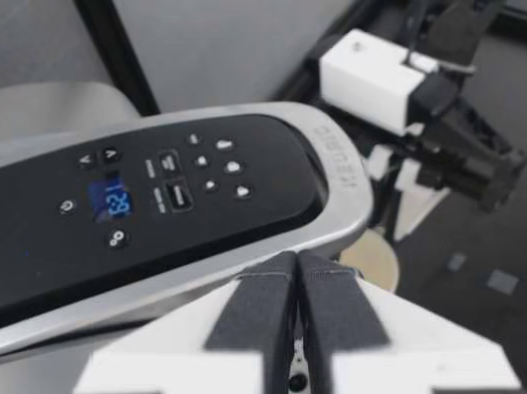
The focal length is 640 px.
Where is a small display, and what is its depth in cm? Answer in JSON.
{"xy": [110, 198], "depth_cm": 29.4}
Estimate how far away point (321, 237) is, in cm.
29.2
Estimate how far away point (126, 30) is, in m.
0.482
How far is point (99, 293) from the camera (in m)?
0.274
